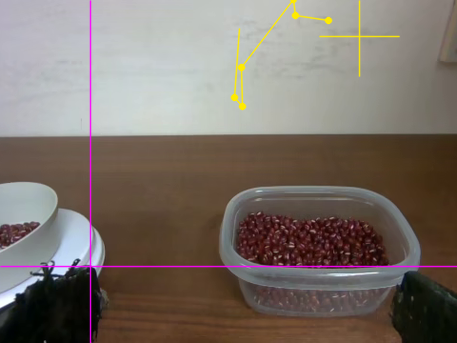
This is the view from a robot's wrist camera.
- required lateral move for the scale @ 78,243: left
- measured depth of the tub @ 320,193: 12.3 inches
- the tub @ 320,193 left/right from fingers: right by 2.7 inches
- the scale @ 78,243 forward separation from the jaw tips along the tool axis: 6.7 inches
